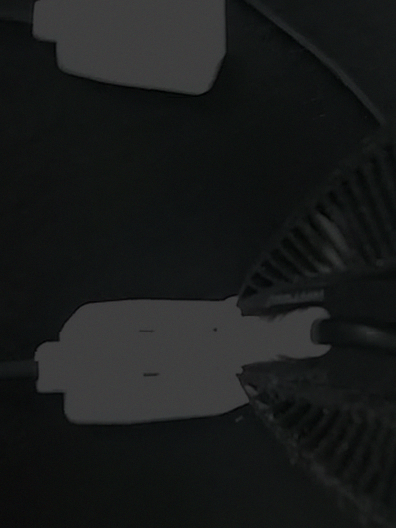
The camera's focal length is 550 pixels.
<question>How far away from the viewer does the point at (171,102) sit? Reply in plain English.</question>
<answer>188 millimeters from the camera.</answer>
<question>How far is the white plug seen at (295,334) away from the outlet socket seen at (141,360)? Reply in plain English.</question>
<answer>It's about 43 millimeters.</answer>
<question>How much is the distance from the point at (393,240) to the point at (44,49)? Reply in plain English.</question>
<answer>It's about 134 millimeters.</answer>
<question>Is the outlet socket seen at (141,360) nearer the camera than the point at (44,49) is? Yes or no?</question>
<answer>yes</answer>
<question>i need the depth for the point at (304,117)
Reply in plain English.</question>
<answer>The camera is 206 millimeters from the point at (304,117).</answer>
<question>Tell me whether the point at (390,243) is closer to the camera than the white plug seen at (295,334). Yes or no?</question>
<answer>yes</answer>
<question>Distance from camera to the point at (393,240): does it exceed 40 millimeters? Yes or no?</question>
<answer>yes</answer>
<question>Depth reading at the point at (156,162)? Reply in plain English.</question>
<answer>Somewhere near 179 millimeters.</answer>
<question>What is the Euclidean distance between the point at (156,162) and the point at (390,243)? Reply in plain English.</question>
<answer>Around 105 millimeters.</answer>
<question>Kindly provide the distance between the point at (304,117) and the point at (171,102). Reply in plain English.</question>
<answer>Just about 51 millimeters.</answer>
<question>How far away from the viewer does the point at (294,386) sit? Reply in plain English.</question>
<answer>Around 111 millimeters.</answer>
